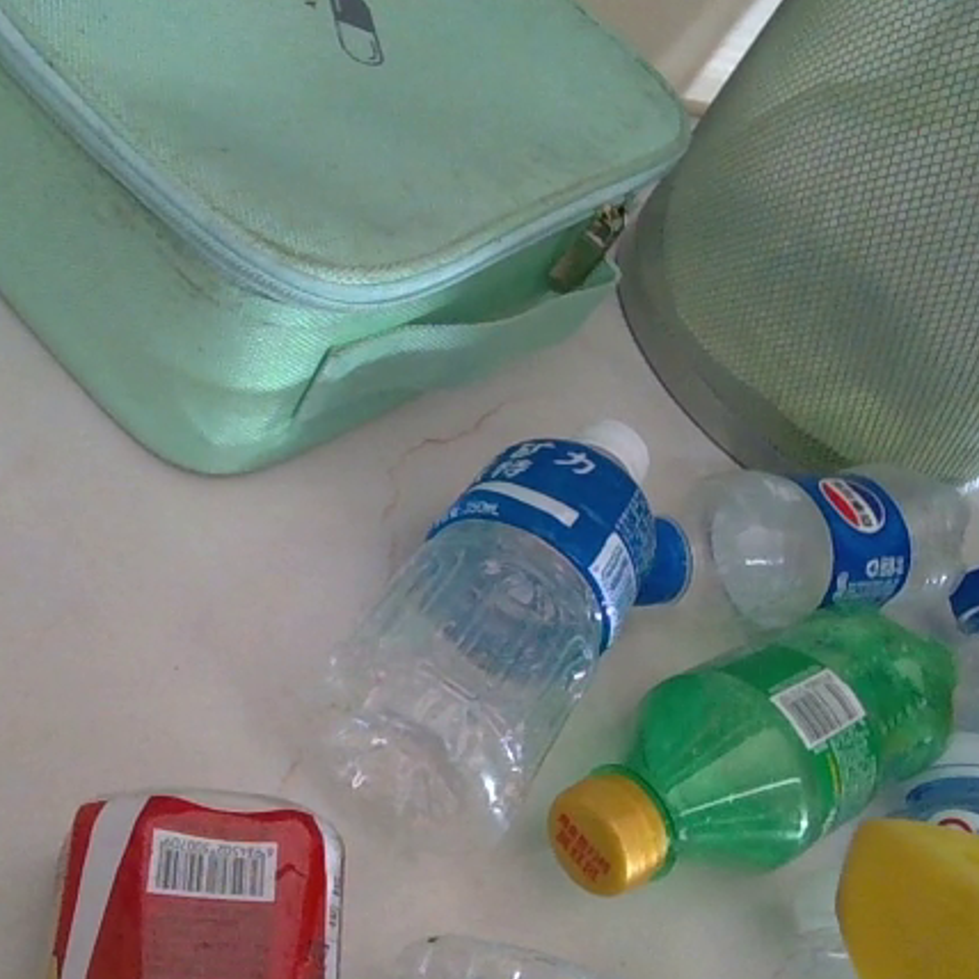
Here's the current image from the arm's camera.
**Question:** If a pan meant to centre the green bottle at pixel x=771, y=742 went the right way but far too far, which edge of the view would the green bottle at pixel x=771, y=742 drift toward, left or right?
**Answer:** Left.

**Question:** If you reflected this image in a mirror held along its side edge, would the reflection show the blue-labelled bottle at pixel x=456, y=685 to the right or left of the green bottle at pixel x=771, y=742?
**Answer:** Right.

